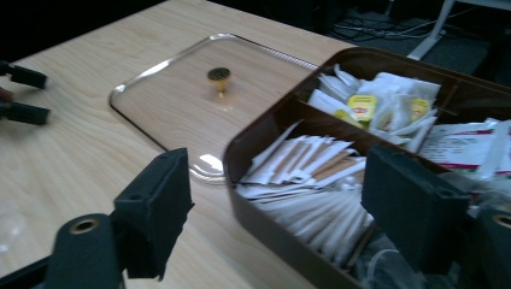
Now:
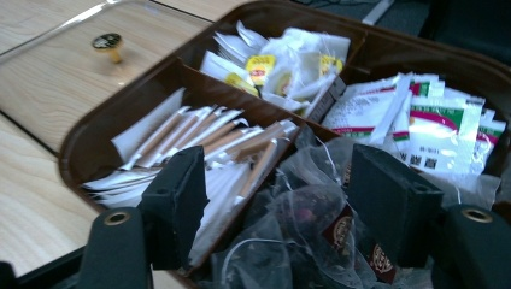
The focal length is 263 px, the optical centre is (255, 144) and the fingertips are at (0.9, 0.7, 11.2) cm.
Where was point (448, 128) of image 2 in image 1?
out of view
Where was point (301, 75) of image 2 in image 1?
[401, 114]
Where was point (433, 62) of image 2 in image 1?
out of view
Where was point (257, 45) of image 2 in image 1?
[354, 85]
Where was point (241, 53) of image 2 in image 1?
[343, 92]
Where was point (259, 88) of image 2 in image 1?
[365, 124]
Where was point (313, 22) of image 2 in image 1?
[403, 67]
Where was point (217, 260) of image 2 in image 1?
[361, 264]
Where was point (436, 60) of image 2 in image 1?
out of view
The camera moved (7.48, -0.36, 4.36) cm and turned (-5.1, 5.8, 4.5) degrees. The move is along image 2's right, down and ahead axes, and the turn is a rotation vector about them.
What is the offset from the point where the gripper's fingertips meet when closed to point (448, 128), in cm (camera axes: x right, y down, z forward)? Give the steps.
Match in image 1: out of view, so can't triangulate
Estimated depth ≈ 18.4 cm
Right of the camera ≈ 13.7 cm
Down from the camera ≈ -1.1 cm
Offset = (right, down, depth) - fingertips = (13.7, -1.1, 18.4) - (0.9, 0.7, 11.2) = (12.8, -1.8, 7.2) cm
Is that point where the fingertips would close? no
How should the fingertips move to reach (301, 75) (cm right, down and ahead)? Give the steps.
Match in image 1: (401, 114)
Lens distortion: small
Without the rotation = (401, 114) rotated by (5.1, -5.8, -4.5) degrees = (366, 82)
Parallax in x = 366 - 301 = 65 px
Pixels from centre = 366 - 255 = 111 px
Depth = (focal length × move right - pixels from centre × move ahead) / parallax = (263 × 7.48 - 111 × 4.36) / 65 = (1967.24 - 483.96) / 65 = 1483.28 / 65 = 22.8 cm
Right of the camera = (x - centre x) × depth / focal length = (301 - 255) × 22.8 / 263 = 4.0 cm
Down from the camera = (y - centre y) × depth / focal length = (75 - 144) × 22.8 / 263 = -6.0 cm
Offset = (right, down, depth) - fingertips = (4.0, -6.0, 22.8) - (0.9, 0.7, 11.2) = (3.1, -6.7, 11.6) cm
Is that point where the fingertips would close? no
